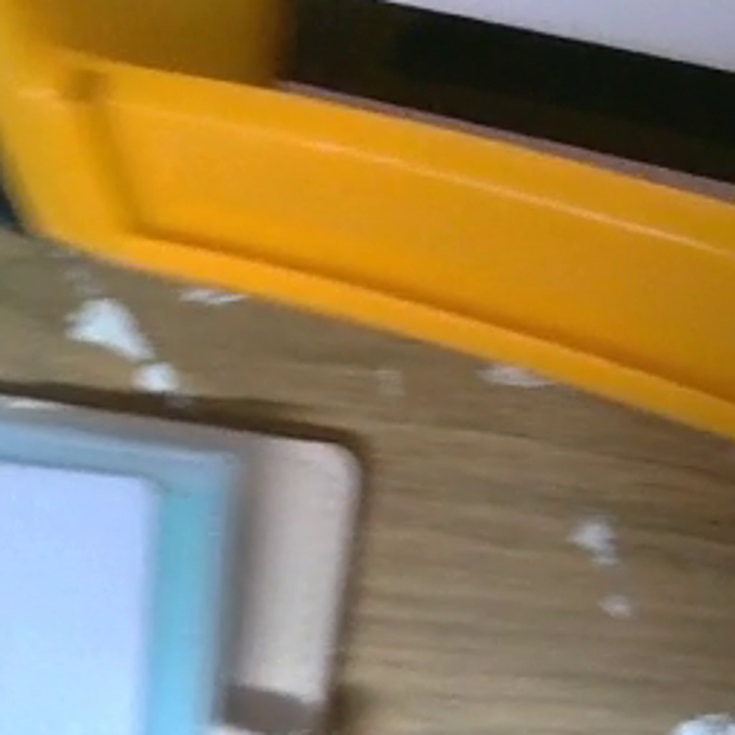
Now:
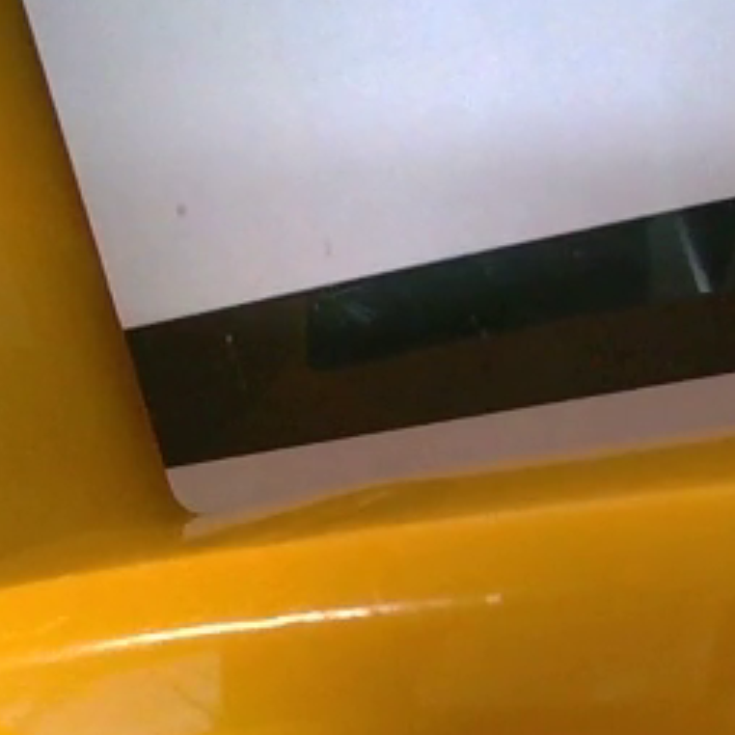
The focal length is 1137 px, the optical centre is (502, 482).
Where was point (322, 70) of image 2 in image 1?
out of view
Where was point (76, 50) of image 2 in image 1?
out of view
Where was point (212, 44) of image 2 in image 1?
out of view
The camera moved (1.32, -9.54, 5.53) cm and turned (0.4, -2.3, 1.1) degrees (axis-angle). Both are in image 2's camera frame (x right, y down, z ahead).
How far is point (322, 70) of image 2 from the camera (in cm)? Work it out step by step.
In image 1: out of view, so can't triangulate
Depth ≈ 8.5 cm
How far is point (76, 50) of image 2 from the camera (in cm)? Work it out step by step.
In image 1: out of view, so can't triangulate
Depth ≈ 8.8 cm
